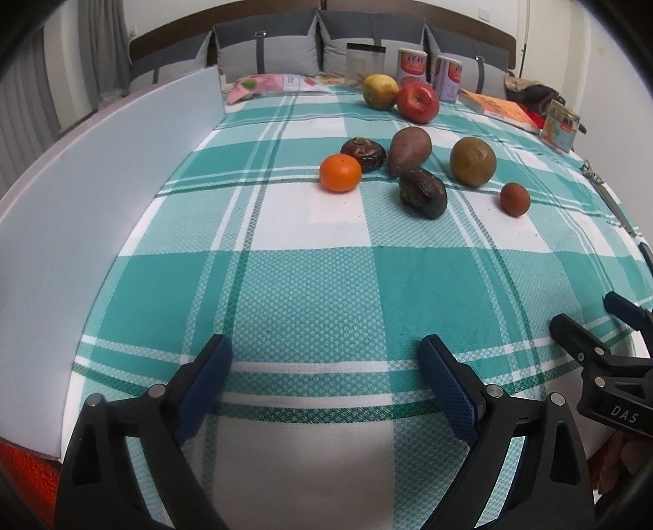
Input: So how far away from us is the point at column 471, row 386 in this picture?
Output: approx. 7.0 cm
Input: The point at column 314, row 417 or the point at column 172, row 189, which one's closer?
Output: the point at column 314, row 417
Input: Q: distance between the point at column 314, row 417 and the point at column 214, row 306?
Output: approx. 7.9 cm
